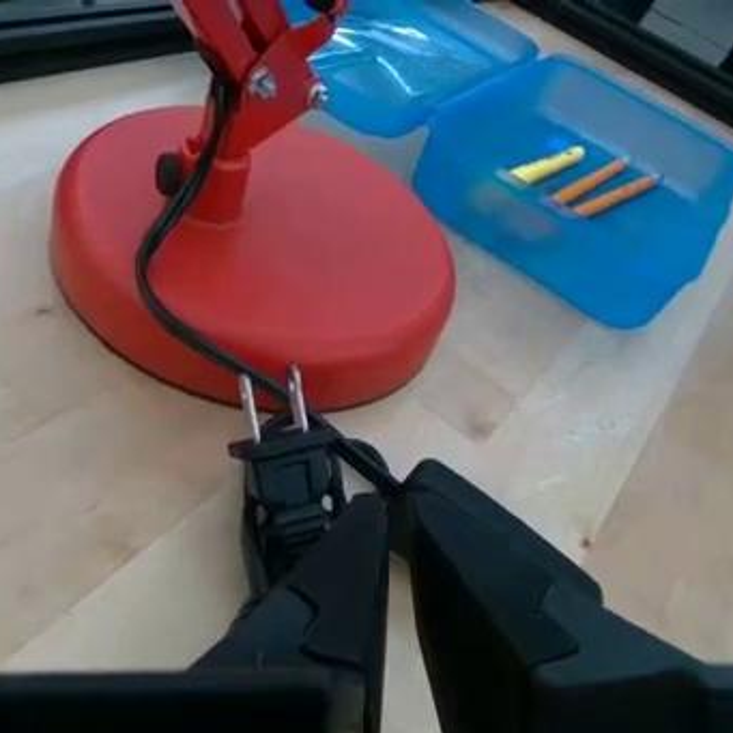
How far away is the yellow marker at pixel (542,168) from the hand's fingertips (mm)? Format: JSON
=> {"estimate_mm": 335}
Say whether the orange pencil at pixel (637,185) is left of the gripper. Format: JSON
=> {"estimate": false}
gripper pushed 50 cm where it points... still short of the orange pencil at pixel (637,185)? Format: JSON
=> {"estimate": false}
